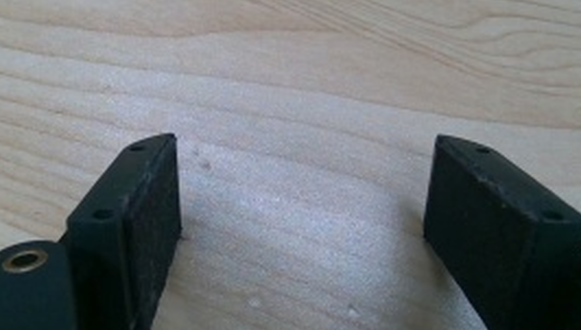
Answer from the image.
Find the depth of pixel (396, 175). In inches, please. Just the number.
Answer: 4.7
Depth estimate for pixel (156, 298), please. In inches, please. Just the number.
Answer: 3.1
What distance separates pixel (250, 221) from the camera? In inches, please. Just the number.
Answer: 4.4
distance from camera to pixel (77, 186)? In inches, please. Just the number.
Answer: 4.4
